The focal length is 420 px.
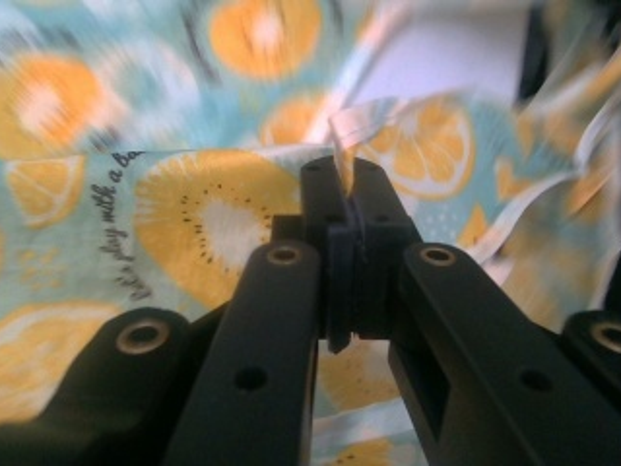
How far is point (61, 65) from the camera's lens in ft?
0.526

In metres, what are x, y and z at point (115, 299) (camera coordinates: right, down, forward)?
(-0.063, 0.022, 0.135)

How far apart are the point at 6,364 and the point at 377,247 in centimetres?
11.9

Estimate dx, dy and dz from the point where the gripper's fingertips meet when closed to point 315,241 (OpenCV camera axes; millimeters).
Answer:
(-3, 6, -16)

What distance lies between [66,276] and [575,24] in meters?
0.234

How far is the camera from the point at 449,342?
2.49 inches

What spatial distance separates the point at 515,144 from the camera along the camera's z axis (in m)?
0.171

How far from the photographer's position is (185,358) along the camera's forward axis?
0.063m

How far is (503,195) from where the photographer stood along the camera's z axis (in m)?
0.165

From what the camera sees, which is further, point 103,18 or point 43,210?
point 103,18

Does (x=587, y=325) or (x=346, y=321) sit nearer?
(x=587, y=325)

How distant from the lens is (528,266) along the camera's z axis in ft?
0.522

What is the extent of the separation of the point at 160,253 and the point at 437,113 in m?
0.119

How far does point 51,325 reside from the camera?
0.131 metres

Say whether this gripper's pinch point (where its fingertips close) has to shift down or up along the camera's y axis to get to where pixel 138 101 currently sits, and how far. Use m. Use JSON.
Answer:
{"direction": "up", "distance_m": 0.045}

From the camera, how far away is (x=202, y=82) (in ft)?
0.539

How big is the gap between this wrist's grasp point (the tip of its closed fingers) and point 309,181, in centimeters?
1.1

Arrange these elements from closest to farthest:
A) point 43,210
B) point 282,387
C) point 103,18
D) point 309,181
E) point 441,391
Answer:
point 282,387, point 441,391, point 309,181, point 43,210, point 103,18

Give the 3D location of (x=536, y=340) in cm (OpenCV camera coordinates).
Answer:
(3.3, 1.6, 6.1)

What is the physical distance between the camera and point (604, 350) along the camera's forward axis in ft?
0.202

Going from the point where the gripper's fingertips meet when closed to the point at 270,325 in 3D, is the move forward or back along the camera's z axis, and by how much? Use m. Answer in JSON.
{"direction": "back", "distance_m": 0.043}

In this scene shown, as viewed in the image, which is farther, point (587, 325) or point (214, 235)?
point (214, 235)

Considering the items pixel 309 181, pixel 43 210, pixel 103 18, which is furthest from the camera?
pixel 103 18

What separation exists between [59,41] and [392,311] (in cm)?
16.5

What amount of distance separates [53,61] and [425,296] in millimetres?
167

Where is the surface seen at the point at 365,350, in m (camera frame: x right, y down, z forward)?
(0.017, 0.036, 0.128)

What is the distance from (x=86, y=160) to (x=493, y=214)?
0.151 m
